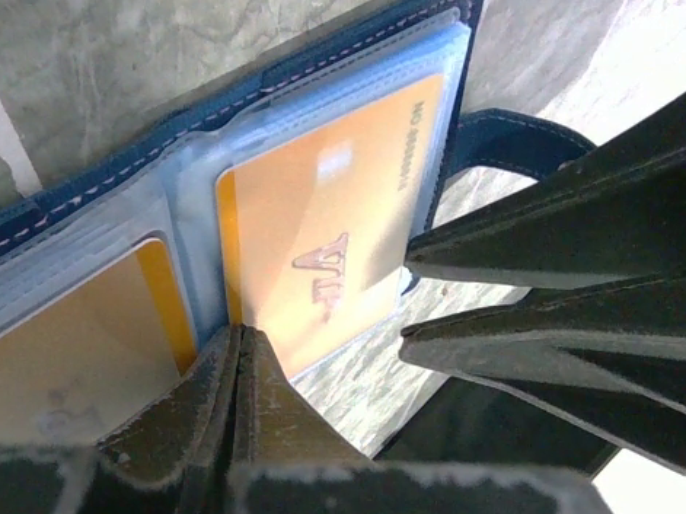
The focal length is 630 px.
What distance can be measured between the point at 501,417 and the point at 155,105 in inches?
10.41

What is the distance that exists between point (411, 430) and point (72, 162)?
266mm

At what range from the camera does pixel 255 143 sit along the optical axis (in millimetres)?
108

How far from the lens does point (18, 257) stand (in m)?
0.089

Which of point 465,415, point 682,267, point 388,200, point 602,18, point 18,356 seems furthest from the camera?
point 465,415

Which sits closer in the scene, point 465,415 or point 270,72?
point 270,72

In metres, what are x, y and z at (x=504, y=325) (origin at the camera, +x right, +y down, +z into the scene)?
(0.036, 0.015, 0.147)

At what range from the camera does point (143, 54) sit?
0.298 feet

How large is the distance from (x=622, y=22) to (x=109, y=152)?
0.183 meters

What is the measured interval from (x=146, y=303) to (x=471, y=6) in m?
0.094

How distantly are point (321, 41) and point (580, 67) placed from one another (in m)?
0.127

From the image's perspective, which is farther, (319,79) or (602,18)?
(602,18)

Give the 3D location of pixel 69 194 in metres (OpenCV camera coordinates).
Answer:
(-0.042, -0.010, 0.092)

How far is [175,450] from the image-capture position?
2.96 inches

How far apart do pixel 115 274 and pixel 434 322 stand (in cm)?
8.4

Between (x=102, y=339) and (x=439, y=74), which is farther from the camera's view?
(x=439, y=74)

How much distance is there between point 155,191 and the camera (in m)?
0.100

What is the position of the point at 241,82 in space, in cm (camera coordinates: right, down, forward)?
(-1.8, -3.0, 10.7)

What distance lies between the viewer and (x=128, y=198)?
0.098m

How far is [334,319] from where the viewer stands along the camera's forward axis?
171mm

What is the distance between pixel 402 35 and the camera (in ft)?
0.412

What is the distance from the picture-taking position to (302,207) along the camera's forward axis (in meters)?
0.128

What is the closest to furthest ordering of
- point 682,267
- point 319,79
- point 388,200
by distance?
1. point 319,79
2. point 388,200
3. point 682,267
